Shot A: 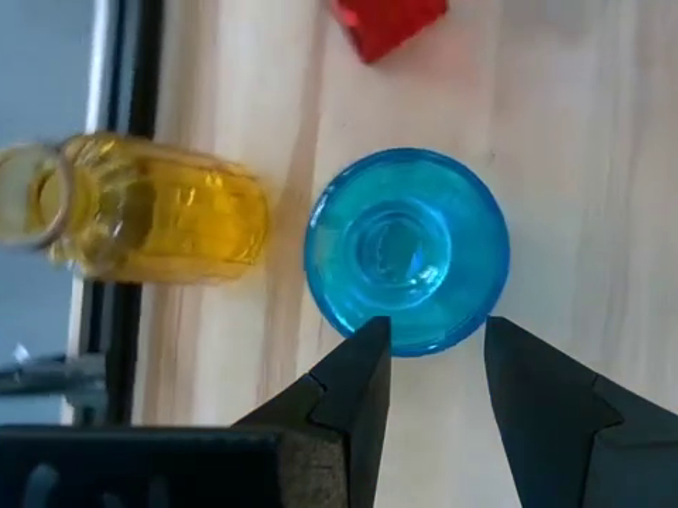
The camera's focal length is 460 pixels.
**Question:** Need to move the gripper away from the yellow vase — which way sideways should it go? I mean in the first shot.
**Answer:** right

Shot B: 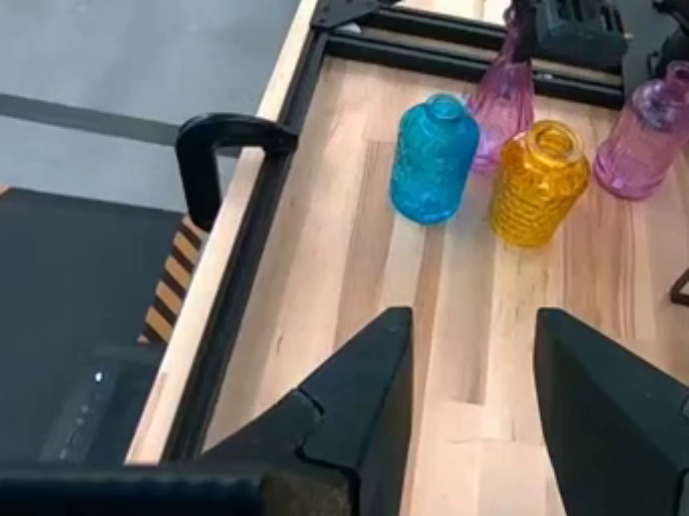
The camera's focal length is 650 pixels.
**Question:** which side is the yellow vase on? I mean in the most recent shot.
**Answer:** right

